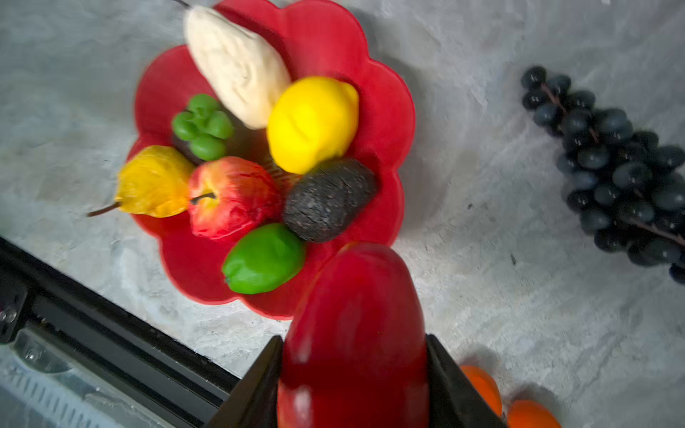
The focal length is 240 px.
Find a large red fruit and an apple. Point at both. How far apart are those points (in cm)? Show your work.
Large red fruit: at (355, 363), depth ~ 7.1 cm
Apple: at (236, 199), depth ~ 17.8 cm
Offset across the image ~ 10.0 cm
Depth offset = 17.8 - 7.1 = 10.7 cm
Distance = sqrt(offset across the image**2 + depth offset**2) = sqrt(10.0**2 + 10.7**2) = 14.6 cm
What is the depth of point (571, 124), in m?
0.19
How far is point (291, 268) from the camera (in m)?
0.19
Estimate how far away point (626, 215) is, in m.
0.17
